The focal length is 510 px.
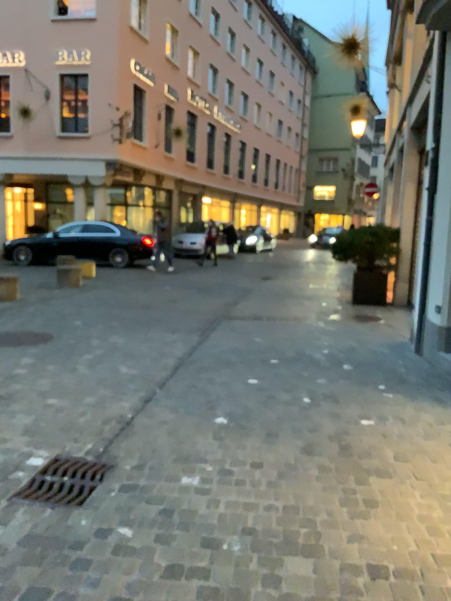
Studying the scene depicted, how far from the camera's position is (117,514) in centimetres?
235

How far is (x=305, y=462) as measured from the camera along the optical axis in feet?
9.40

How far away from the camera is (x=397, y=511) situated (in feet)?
7.79

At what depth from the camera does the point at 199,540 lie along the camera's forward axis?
7.04 ft

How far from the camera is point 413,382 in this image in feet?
14.2

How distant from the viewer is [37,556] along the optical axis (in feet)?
6.69

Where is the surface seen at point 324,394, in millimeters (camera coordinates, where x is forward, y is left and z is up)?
(3998, -786, -794)

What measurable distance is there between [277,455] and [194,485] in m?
0.58

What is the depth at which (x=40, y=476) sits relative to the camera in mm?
2701

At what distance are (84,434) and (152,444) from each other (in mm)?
469

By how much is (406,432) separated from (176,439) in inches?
58.8

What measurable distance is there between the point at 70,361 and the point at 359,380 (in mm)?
2619

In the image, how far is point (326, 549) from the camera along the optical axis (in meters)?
2.08

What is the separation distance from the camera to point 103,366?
465 cm

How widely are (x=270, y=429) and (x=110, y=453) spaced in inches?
40.5

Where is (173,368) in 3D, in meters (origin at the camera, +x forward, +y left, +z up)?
(4.70, 0.47, -0.69)

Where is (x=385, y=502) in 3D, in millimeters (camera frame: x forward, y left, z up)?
(2455, -779, -1011)
